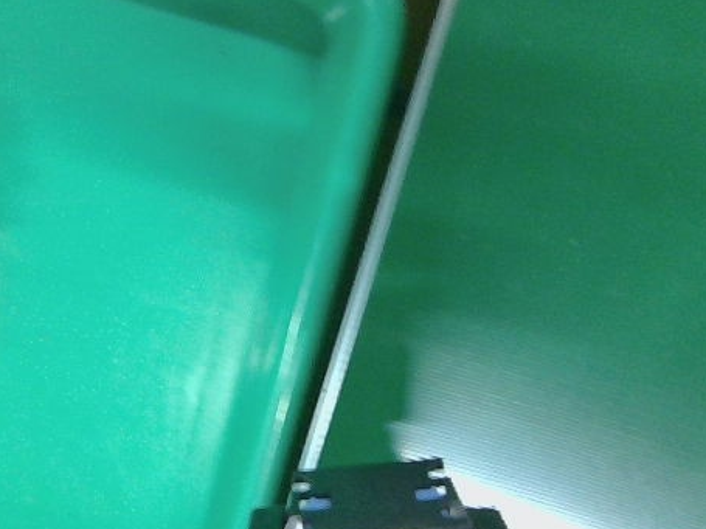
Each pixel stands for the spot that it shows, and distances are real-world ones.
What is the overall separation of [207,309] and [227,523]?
0.074m

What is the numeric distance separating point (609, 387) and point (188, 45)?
0.158m

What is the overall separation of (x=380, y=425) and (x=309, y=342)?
4.6 cm

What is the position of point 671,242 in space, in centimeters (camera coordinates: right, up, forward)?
(7.7, 0.5, 17.7)

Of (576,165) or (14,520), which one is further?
(14,520)

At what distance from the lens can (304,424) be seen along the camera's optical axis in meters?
0.232

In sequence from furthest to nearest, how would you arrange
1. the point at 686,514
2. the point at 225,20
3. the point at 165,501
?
the point at 165,501
the point at 225,20
the point at 686,514

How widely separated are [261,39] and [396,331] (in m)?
0.104

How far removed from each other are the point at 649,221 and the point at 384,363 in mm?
73

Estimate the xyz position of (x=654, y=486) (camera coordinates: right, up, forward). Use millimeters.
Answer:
(79, -58, 188)

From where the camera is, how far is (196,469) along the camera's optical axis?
254 mm

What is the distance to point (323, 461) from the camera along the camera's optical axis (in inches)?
7.34

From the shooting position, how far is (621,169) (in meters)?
0.174

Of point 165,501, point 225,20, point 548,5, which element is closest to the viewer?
point 548,5

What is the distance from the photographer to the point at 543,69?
16.9 centimetres

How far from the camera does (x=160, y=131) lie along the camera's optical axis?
0.229 metres

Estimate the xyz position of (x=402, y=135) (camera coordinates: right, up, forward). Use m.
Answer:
(0.012, 0.031, 0.177)

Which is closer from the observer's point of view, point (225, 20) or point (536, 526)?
point (536, 526)

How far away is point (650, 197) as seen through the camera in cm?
17.5

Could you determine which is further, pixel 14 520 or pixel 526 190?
pixel 14 520

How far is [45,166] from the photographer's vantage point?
231 millimetres

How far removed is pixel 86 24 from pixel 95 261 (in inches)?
2.96

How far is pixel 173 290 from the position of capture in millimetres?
240
